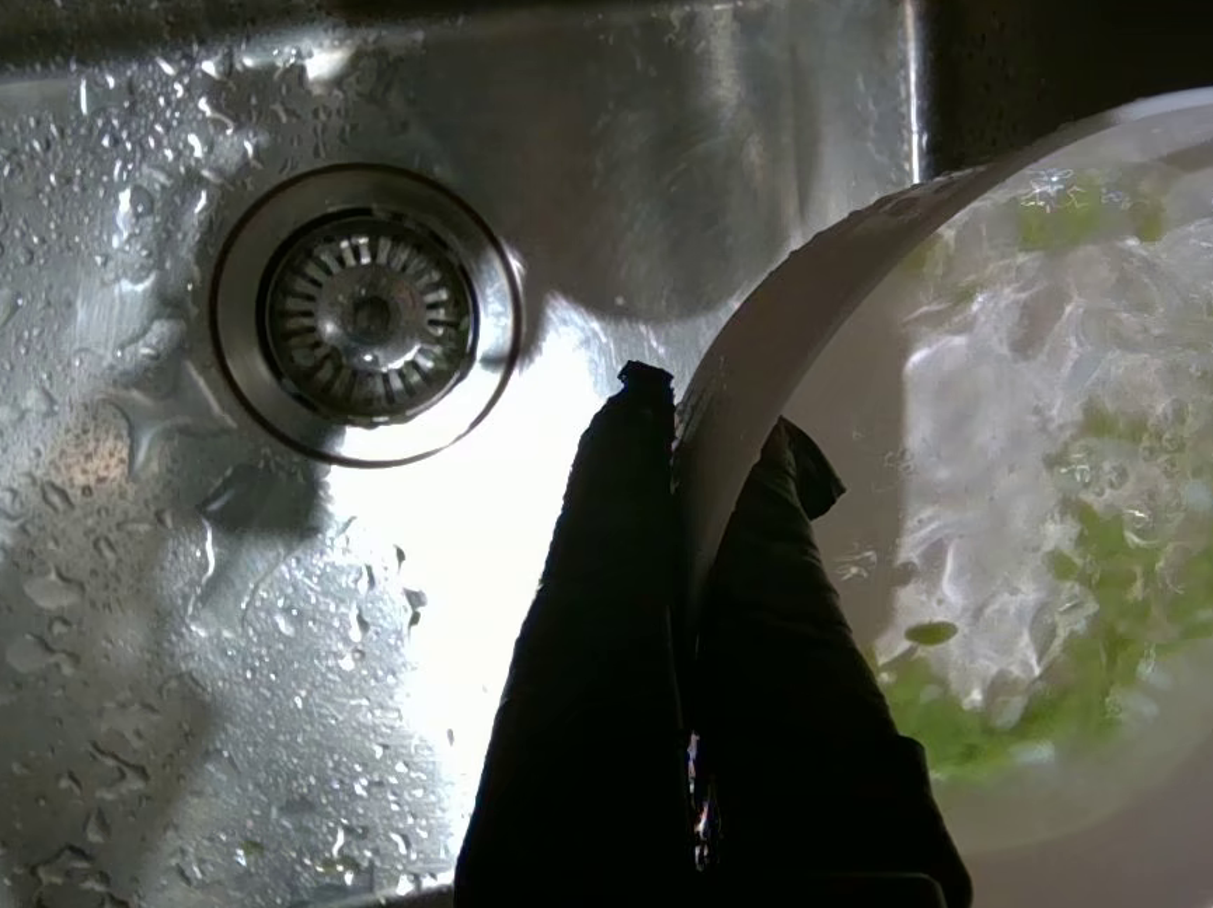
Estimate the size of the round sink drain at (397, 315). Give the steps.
Physical size ≈ 12.0 cm
Edge pixels: (213, 315), (516, 315)
Size in the image = 516 − 213 = 303 px
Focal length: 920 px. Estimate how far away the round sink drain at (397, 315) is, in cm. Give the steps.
Distance = focal length × physical size / size in the image = 920 × 12.0 / 303 = 36.4 cm
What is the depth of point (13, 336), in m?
0.340
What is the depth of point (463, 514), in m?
0.404
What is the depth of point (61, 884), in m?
0.408
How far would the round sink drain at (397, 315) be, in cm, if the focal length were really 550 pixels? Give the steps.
Distance = focal length × physical size / size in the image = 550 × 12.0 / 303 = 21.8 cm
